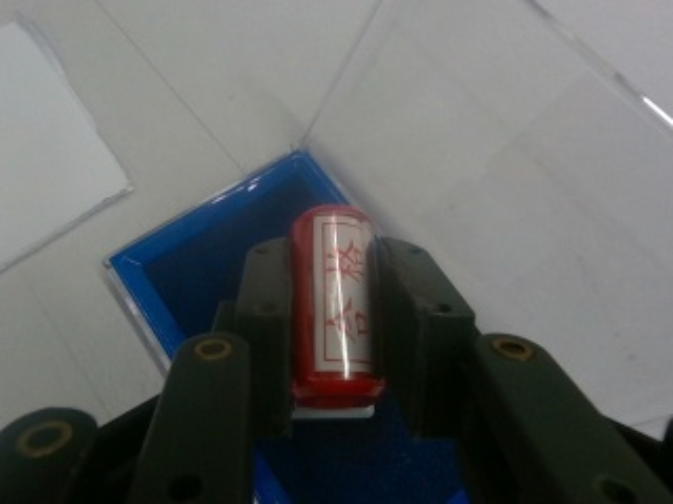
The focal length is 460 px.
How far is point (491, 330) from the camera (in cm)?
17.2
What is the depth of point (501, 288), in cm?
17.8
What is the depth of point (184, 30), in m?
0.216
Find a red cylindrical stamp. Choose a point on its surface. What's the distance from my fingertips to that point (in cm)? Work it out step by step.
Where the fingertips would meet: pixel (329, 278), depth ≈ 11.2 cm
Red cylindrical stamp: pixel (335, 383), depth ≈ 8.5 cm
Forward = object depth − fingertip depth = 8.5 − 11.2 = -2.7 cm
Right of the fingertips ≈ -0.1 cm
Down from the fingertips ≈ 1.8 cm
Straight-line distance = √(forward² + right² + down²) = √((-2.7)² + (-0.1)² + 1.8²) = 3.2 cm
